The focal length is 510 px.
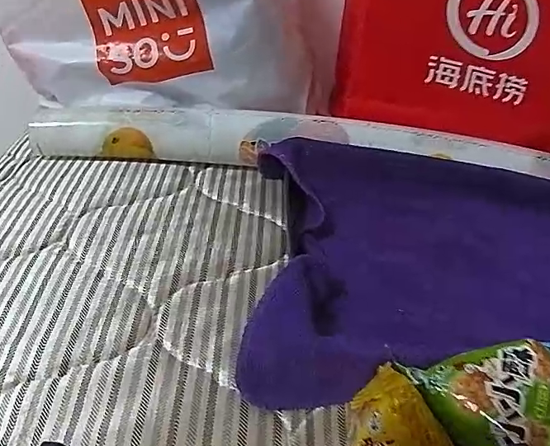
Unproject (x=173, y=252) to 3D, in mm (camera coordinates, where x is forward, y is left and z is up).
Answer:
(314, 63, -18)

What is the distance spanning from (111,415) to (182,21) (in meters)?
0.284

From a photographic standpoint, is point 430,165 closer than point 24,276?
No

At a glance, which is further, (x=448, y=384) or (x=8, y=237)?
(x=8, y=237)

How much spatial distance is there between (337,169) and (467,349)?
170 mm

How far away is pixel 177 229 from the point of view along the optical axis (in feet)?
1.096

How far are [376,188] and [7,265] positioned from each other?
26.8 cm

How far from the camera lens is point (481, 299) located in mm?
303

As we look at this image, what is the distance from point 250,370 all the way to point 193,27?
0.264 meters

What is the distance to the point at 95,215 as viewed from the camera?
0.339m

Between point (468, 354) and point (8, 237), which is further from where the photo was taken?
point (8, 237)

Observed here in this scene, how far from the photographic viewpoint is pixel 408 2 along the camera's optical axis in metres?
0.386

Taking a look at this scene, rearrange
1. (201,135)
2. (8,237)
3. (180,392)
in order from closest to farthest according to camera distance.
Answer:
(180,392) < (8,237) < (201,135)

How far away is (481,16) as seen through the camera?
38.5 cm

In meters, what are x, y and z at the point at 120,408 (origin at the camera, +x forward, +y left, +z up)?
(0.217, 0.073, -0.084)

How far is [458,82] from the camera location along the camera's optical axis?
0.423 meters

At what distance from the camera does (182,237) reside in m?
0.328

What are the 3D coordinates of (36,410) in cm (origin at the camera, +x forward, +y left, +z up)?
(20.9, 11.4, -8.5)

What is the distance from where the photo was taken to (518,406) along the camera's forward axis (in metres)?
0.166

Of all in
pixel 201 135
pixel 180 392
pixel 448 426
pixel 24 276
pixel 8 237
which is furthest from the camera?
pixel 201 135

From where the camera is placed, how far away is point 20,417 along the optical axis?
0.673 feet

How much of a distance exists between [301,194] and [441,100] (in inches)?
7.37

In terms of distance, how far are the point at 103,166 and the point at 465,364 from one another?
311 millimetres
